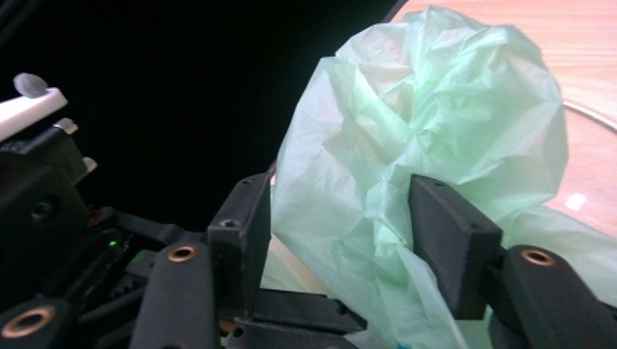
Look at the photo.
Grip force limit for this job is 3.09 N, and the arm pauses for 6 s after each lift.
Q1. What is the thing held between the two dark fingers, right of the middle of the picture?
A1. A crumpled, pale green plastic bag

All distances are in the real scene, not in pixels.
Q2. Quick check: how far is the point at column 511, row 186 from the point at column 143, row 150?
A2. That's roughly 33.2 inches.

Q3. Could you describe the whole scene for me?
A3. A black mechanical gripper with copper-coloured fittings reaches in from the bottom, with a thin, wrinkled pale green plastic bag between its fingers. Behind the bag on the right is a shiny, light wood-coloured surface, while the upper left is almost entirely black. A small green light glows on the gripper at the left, below a white piece with a grey knob.

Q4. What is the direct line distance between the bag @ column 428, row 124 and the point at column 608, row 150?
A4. Close to 8.7 inches.

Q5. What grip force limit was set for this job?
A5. 3.09 N

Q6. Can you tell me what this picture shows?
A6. A black robotic gripper has its fingers around a crumpled, translucent pale green plastic bag above a light wood-coloured surface.

